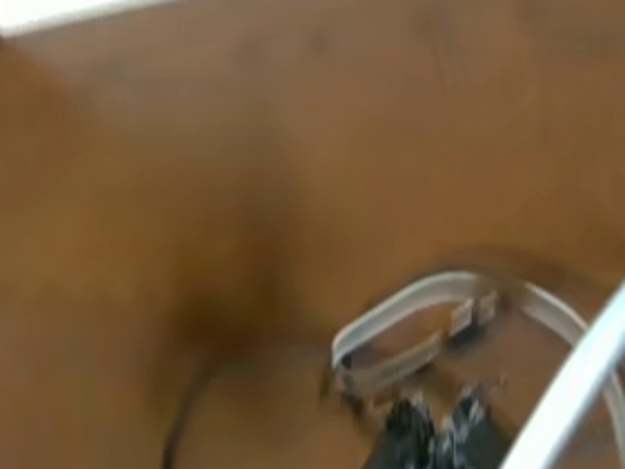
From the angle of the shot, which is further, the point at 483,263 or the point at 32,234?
the point at 32,234

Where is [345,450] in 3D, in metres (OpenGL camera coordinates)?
(0.022, -0.128, -0.437)

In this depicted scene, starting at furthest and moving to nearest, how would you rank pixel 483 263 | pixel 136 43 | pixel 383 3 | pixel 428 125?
pixel 136 43
pixel 383 3
pixel 428 125
pixel 483 263

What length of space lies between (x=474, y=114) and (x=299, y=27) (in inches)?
9.28

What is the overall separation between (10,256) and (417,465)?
76.0cm

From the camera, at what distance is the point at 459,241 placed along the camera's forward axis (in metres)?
0.451

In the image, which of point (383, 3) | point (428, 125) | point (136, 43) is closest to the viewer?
point (428, 125)

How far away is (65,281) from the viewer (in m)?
0.697

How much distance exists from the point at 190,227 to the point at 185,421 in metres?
0.167

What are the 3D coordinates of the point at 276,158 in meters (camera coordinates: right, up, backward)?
(-0.026, 0.062, -0.596)

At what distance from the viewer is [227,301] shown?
0.556 meters

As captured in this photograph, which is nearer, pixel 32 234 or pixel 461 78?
pixel 461 78

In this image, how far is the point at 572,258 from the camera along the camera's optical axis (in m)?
0.398

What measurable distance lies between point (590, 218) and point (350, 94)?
241 millimetres

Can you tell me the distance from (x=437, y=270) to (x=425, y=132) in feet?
0.368

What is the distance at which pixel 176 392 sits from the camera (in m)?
0.546

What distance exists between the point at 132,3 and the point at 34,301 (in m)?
0.376

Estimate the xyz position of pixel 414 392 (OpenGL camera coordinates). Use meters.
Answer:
(0.061, -0.093, -0.424)

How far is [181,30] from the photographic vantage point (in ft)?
2.573

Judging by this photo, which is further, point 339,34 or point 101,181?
point 101,181

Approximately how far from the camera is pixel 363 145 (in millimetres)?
541

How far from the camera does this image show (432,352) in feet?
1.407

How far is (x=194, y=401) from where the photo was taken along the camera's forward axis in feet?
1.741
